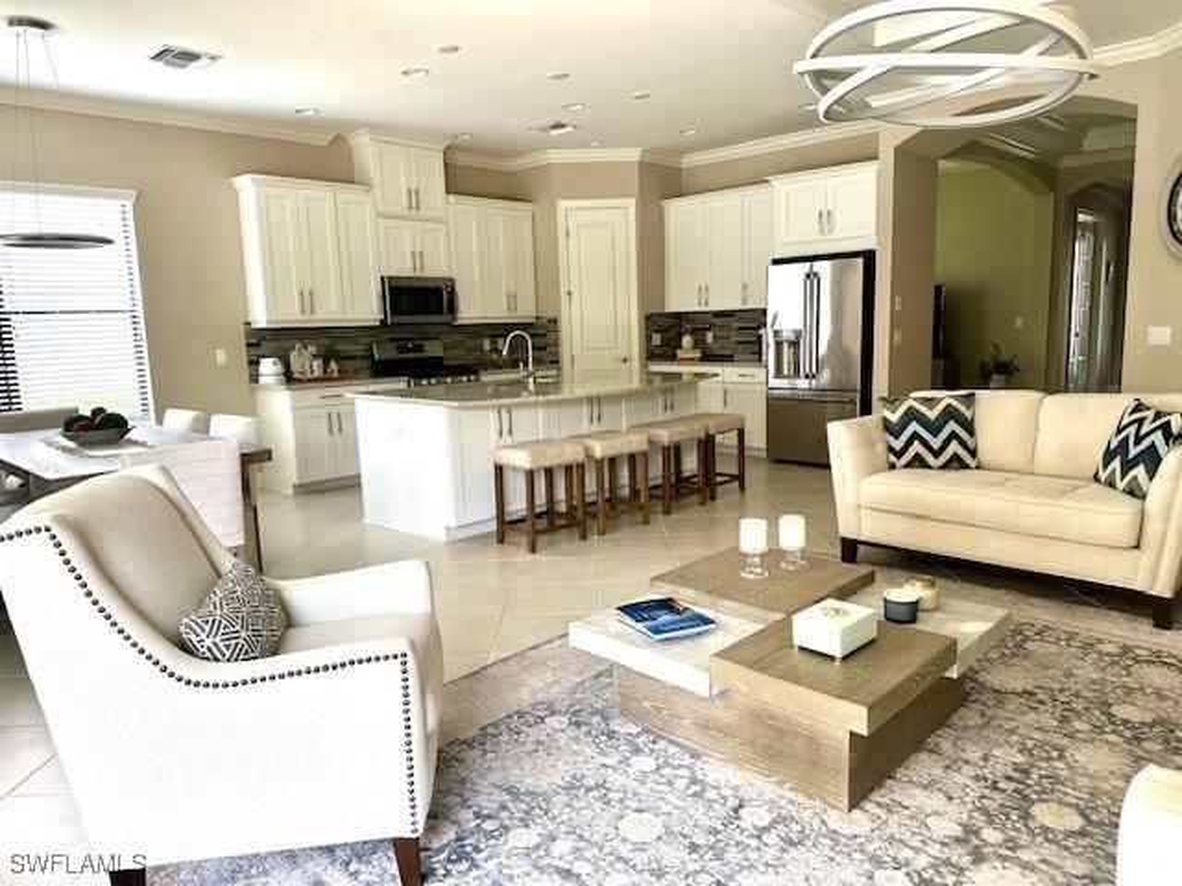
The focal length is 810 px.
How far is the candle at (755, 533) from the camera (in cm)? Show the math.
Edge pixels: (753, 517), (753, 555)
Actual span ≈ 12.9 cm
Span in pixels = 555 - 517 = 38 px
Depth = focal length * actual span / span in pixels = 810 * 12.9 / 38 = 275.0 cm
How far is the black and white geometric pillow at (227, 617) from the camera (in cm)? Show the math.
Edge pixels: (265, 577), (197, 657)
Actual span ≈ 24.7 cm
Span in pixels = sqrt((265 - 197)^2 + (657 - 577)^2) = 105 px
Depth = focal length * actual span / span in pixels = 810 * 24.7 / 105 = 190.5 cm
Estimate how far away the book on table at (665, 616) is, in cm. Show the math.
Edge pixels: (615, 608), (716, 624)
Actual span ≈ 31.4 cm
Span in pixels = sqrt((716 - 615)^2 + (624 - 608)^2) = 102 px
Depth = focal length * actual span / span in pixels = 810 * 31.4 / 102 = 249.4 cm
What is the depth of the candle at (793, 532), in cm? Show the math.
Edge pixels: (792, 514), (792, 551)
Actual span ≈ 12.7 cm
Span in pixels = 551 - 514 = 37 px
Depth = focal length * actual span / span in pixels = 810 * 12.7 / 37 = 278.0 cm
